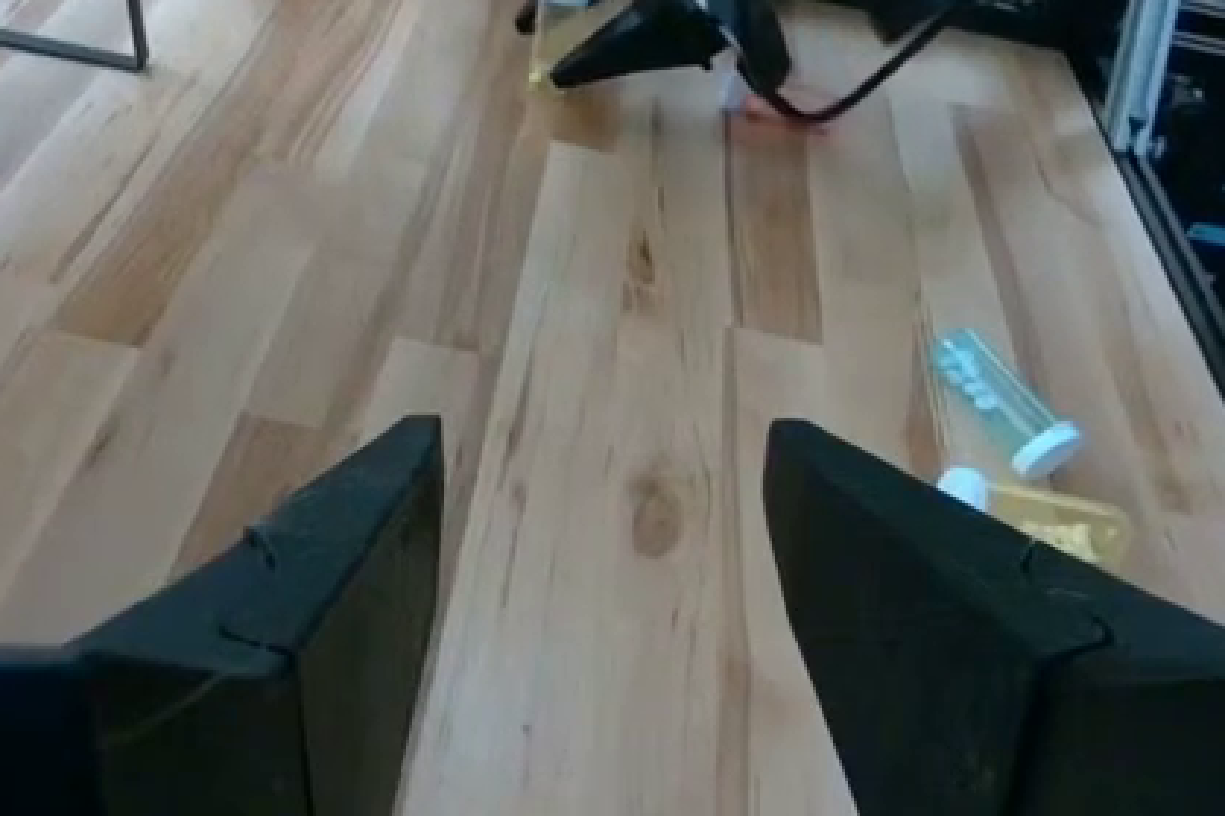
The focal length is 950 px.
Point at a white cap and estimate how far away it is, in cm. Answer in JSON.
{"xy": [1051, 448], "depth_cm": 35.3}
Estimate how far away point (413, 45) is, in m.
0.513
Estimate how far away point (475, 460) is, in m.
0.341
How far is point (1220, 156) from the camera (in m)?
0.634
